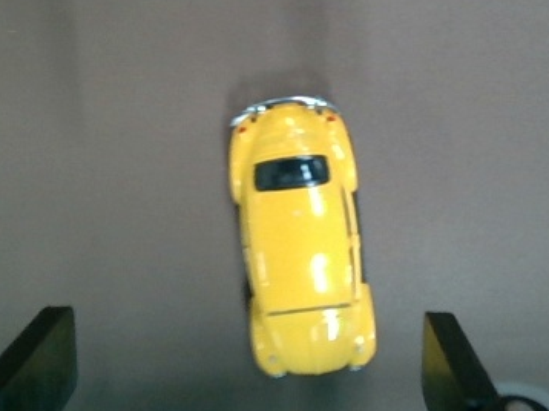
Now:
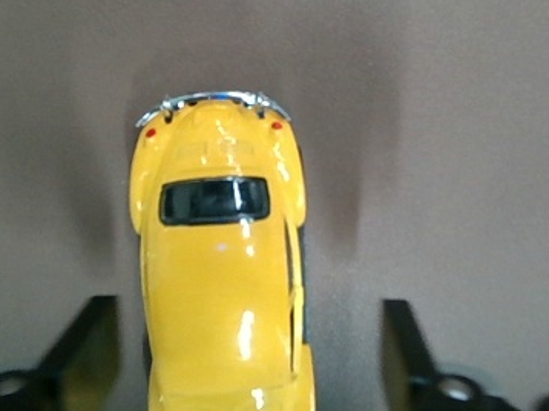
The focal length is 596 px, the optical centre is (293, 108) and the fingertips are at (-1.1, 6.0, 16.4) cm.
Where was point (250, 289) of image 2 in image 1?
[319, 237]
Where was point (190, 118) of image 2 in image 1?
[269, 117]
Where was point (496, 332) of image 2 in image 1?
[513, 269]
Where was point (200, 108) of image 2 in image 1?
[275, 110]
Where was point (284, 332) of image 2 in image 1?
[346, 268]
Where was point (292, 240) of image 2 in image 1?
[347, 200]
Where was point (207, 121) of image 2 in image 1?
[281, 119]
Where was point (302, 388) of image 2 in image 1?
[364, 311]
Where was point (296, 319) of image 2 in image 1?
[355, 259]
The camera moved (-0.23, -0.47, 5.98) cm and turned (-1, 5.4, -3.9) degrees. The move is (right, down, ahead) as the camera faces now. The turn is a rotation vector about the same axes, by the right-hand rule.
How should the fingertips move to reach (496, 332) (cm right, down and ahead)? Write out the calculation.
In image 1: (513, 269)
Lens distortion: small
Without the rotation = (513, 269) rotated by (1, -5.4, 3.9) degrees = (440, 266)
Parallax in y = 266 - 332 = -66 px
Pixels from centre = 266 - 108 = 158 px
Depth = (focal length * move down - pixels from centre * move ahead) / parallax = (596 * (-0.47) - 158 * 5.98) / (-66) = (-280.12 - 944.84) / (-66) = -1224.96 / (-66) = 18.6 cm
Right of the camera = (x - centre x) * depth / focal length = (496 - 293) * 18.6 / 596 = 6.3 cm
Down from the camera = (y - centre y) * depth / focal length = (332 - 108) * 18.6 / 596 = 7.0 cm
Offset = (right, down, depth) - fingertips = (6.3, 7.0, 18.6) - (-1.1, 6.0, 16.4) = (7.4, 1.0, 2.2) cm
Between the fingers? no
